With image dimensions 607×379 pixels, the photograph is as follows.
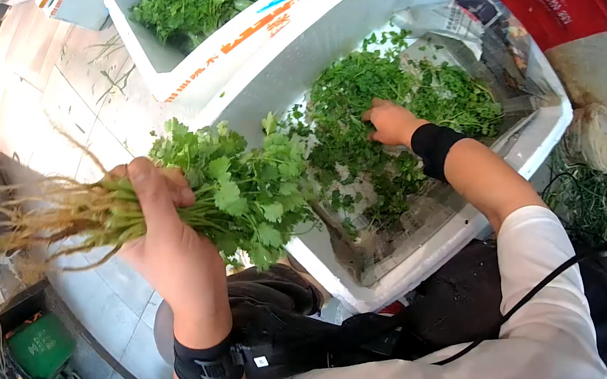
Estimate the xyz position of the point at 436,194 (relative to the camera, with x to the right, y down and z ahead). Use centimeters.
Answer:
(28.9, 0.7, 52.1)

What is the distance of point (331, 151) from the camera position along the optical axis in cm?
62.6

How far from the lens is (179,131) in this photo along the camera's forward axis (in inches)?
8.03

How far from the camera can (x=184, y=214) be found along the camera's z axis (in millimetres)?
189

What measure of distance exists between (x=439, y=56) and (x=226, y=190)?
0.641 m

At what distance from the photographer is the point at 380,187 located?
0.624 m

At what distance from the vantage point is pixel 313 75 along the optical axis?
56.5cm

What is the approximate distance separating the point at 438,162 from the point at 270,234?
255mm

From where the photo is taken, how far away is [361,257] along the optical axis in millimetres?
550

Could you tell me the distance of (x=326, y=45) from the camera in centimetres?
44.7

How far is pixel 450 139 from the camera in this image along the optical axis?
336mm

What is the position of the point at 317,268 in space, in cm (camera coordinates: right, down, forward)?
(2.3, 12.2, 39.7)

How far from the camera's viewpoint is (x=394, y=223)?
1.904ft

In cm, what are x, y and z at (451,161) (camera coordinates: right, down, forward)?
(19.6, -4.0, 31.0)

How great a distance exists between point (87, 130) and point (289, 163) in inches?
36.35

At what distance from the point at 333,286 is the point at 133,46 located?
576 mm
